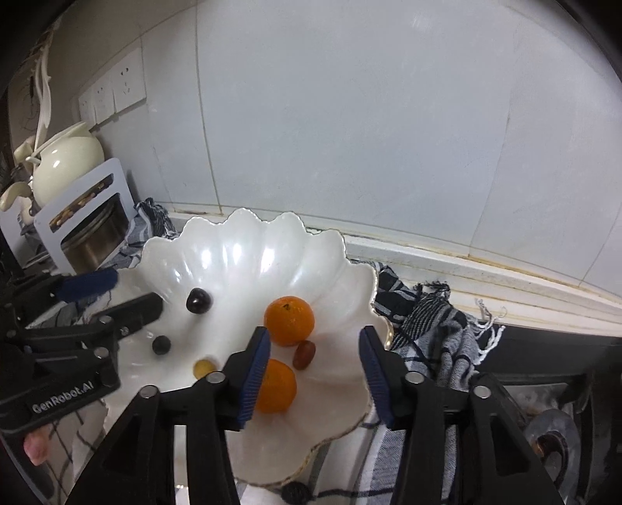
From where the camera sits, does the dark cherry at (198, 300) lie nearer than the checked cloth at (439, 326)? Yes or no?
no

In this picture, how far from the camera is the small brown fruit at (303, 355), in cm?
20.1 cm

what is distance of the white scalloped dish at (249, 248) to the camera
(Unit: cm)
28.1 cm

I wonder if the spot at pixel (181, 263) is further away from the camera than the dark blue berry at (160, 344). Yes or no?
yes

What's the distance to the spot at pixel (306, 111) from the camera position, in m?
0.203 m

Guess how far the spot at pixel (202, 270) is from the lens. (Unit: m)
0.267 m

